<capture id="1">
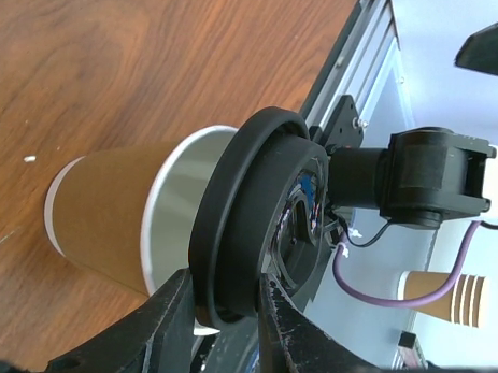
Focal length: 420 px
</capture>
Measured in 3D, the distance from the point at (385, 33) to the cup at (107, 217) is 21.4 in.
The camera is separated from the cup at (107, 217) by 6.5 in.
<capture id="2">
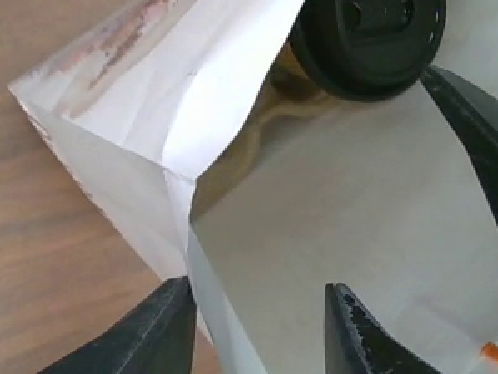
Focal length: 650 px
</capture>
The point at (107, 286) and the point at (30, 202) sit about 2.7 in from each other.
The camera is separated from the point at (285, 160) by 15.5 in.
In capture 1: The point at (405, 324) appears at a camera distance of 31.3 in.
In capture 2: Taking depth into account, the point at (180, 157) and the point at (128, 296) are 11.8 in apart.
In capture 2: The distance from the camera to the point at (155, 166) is 5.2 in.
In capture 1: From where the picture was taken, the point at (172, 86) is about 10.9 in away.
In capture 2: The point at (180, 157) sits 5.1 in from the camera.
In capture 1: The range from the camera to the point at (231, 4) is 12.6 in.
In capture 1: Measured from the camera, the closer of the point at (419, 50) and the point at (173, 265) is the point at (173, 265).
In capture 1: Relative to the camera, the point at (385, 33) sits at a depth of 23.4 in.
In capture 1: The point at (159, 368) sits 3.1 in from the camera.
